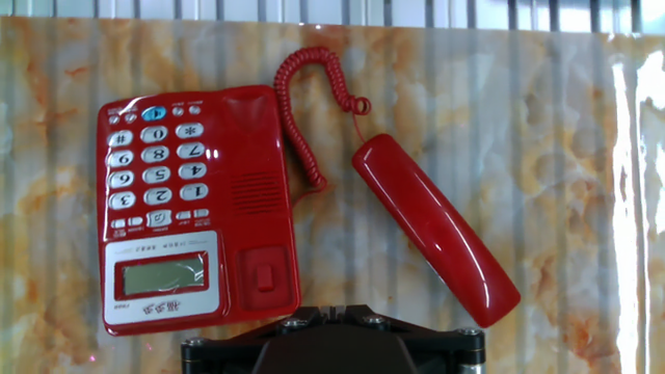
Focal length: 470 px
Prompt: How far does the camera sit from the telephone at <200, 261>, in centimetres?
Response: The telephone at <200, 261> sits about 38.8 cm away.

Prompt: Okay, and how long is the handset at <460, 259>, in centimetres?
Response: Maybe 19.8 cm.

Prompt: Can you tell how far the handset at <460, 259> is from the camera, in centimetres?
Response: It's roughly 41.5 cm from the lens.

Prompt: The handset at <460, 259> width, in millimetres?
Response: 47 mm wide.

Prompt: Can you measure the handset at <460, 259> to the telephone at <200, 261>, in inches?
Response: Somewhere around 8.8 in.

